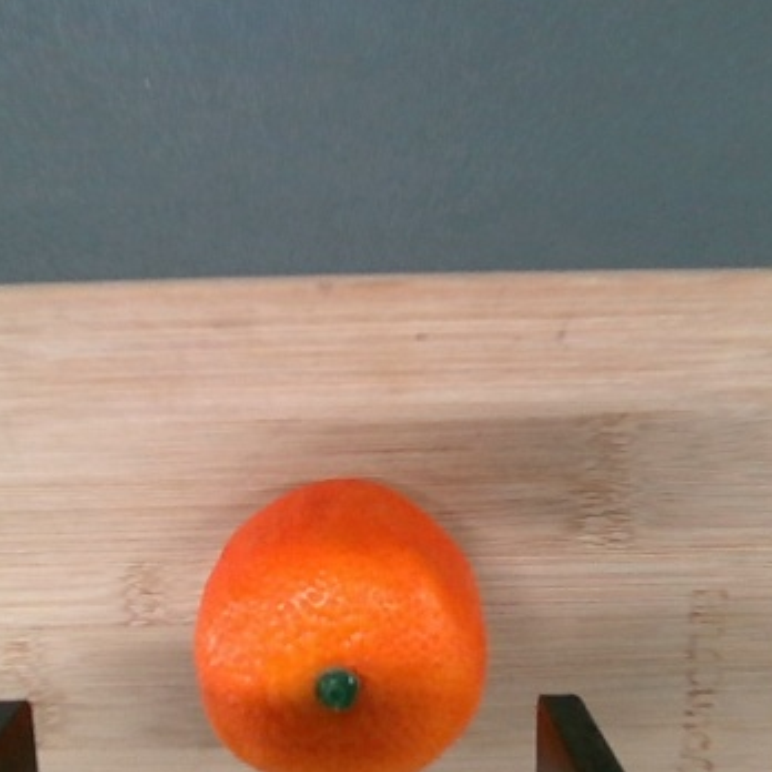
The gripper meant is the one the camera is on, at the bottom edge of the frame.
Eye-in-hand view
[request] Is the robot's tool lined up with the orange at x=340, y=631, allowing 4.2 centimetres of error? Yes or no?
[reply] yes
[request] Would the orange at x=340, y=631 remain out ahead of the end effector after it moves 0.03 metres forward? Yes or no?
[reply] no
